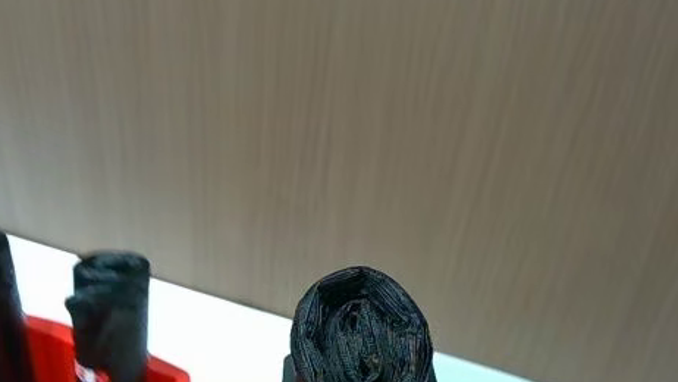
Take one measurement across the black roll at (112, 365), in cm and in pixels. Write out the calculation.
Physical size ≈ 4.3 cm
Edges: (76, 364), (145, 366)
Apparent size = √((145 − 76)² + (366 − 364)²) = 69 px
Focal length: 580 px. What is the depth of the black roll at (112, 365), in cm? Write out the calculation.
Depth = focal length × physical size ÷ apparent size = 580 × 4.3 ÷ 69 = 36.1 cm
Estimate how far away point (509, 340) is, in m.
0.520
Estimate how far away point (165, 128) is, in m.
0.534
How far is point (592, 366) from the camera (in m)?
0.506
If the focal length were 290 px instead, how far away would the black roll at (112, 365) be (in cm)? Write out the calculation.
Depth = focal length × physical size ÷ apparent size = 290 × 4.3 ÷ 69 = 18.1 cm
